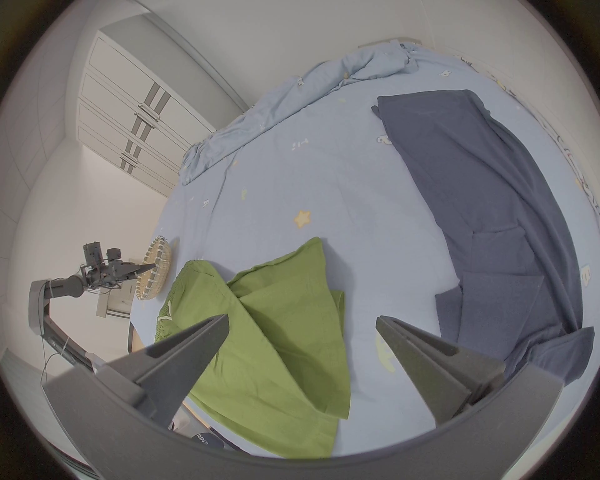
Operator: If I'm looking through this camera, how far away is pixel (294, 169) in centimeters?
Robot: 35.2
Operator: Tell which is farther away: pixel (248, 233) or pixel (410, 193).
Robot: pixel (248, 233)
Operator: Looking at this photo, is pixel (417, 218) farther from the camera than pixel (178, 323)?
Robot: No.
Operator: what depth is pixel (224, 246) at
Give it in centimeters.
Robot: 36.8
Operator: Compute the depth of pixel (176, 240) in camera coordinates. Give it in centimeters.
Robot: 57.1
